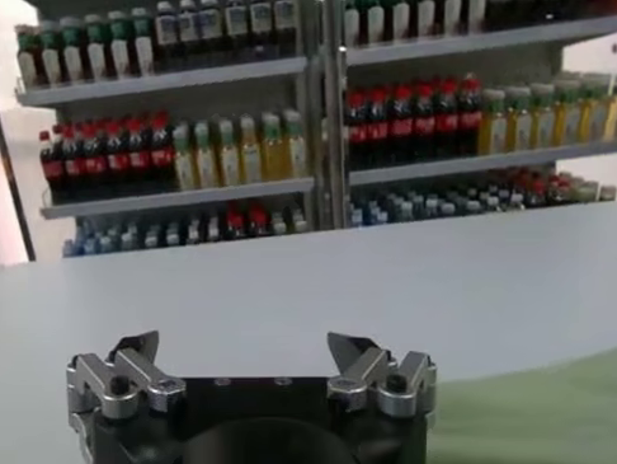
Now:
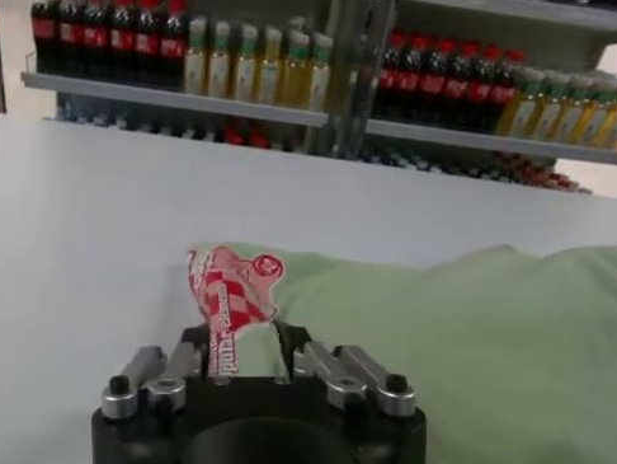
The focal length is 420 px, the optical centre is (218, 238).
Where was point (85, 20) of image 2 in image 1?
[85, 154]
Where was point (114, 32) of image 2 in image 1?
[111, 156]
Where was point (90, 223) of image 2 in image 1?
[89, 347]
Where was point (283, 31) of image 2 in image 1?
[255, 117]
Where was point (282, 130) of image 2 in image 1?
[278, 199]
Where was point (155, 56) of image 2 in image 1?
[149, 167]
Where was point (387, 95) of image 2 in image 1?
[364, 148]
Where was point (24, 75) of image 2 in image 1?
[43, 210]
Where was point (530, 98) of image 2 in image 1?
[499, 116]
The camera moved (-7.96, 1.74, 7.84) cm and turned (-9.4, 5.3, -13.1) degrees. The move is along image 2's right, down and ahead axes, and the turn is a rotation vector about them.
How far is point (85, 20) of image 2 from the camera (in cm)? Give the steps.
Same point in image 1: (85, 154)
Lens distortion: small
Without the rotation = (85, 154) rotated by (9.4, -5.3, 13.1) degrees = (66, 40)
Disparity in y = 40 - 20 = 20 px
Pixels from centre = 40 - 238 = -198 px
Depth = (focal length * move down - pixels from centre * move ahead) / disparity = (420 * 1.74 - (-198) * 7.84) / 20 = (730.8 - (-1552.32)) / 20 = 2283.12 / 20 = 114.2 cm
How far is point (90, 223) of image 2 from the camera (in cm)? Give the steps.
Same point in image 1: (89, 347)
Lens distortion: small
Without the rotation = (89, 347) rotated by (9.4, -5.3, 13.1) degrees = (35, 242)
Disparity in x = 35 - 90 = -55 px
Pixels from centre = 35 - 218 = -183 px
Depth = (focal length * move right - pixels from centre * move ahead) / disparity = (420 * (-7.96) - (-183) * 7.84) / (-55) = (-3343.2 - (-1434.72)) / (-55) = -1908.48 / (-55) = 34.7 cm
